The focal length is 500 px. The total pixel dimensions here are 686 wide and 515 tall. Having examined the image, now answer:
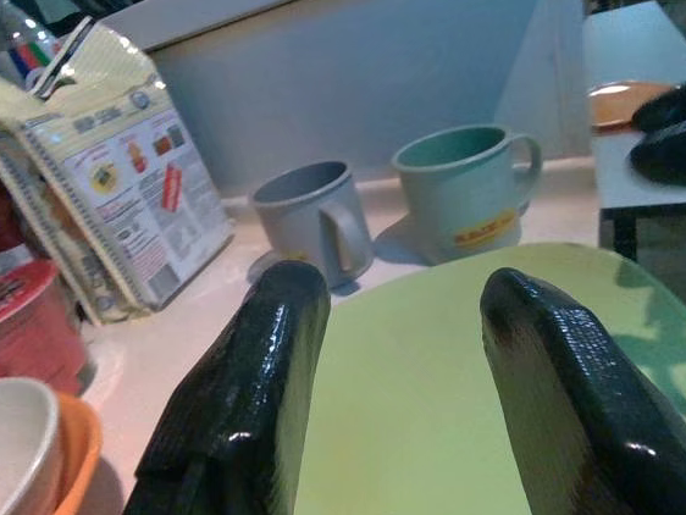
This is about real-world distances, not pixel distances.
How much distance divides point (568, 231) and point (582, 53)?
0.403ft

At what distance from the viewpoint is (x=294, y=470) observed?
0.074m

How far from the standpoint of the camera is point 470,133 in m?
0.366

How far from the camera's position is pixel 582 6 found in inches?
12.59

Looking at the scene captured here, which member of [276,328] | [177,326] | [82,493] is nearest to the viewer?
[276,328]

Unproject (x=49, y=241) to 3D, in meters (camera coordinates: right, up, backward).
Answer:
(-0.242, 0.014, -0.421)

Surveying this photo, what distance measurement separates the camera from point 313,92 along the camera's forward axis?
0.436 meters

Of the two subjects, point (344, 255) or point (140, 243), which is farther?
point (140, 243)

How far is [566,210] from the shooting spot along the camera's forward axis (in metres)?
0.370

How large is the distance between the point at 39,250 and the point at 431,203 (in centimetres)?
32.7

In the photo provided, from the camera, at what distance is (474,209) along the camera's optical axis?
12.86 inches

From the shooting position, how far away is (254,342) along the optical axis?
0.227 ft

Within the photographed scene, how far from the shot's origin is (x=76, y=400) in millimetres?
247

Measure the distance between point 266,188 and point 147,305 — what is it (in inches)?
5.84

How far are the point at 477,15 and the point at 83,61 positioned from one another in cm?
33.6

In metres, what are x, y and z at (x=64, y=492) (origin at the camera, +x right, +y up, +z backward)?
(-0.113, -0.095, -0.209)

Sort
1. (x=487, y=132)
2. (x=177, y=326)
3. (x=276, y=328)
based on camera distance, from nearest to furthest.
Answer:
(x=276, y=328) → (x=487, y=132) → (x=177, y=326)

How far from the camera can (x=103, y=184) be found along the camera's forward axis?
1.306 feet

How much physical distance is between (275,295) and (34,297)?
0.318 metres

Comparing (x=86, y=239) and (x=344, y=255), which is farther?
(x=86, y=239)

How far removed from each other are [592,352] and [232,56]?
44.7 centimetres

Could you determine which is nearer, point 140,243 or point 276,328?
point 276,328

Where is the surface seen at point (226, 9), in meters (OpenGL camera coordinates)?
(-0.094, 0.201, -0.403)
